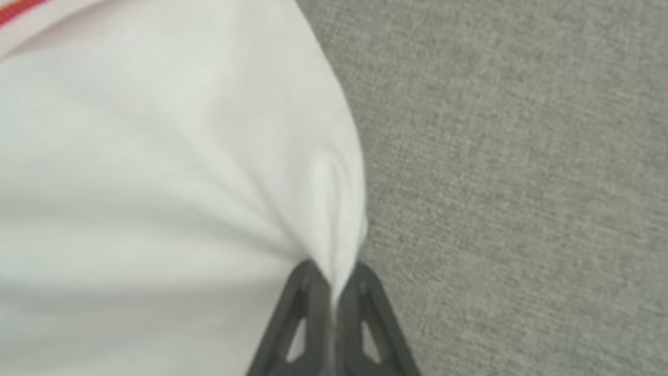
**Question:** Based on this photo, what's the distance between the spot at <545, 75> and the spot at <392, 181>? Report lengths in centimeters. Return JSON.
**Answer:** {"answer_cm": 4.6}

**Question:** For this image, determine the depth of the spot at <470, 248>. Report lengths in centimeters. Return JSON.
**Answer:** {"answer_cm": 13.7}

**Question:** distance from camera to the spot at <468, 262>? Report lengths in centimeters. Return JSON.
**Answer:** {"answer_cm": 13.6}

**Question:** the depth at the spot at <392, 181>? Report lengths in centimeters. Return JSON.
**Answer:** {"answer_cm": 14.0}

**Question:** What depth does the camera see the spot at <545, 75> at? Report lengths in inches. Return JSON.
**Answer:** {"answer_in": 6.0}

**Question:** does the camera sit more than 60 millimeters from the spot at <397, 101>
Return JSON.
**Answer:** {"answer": true}

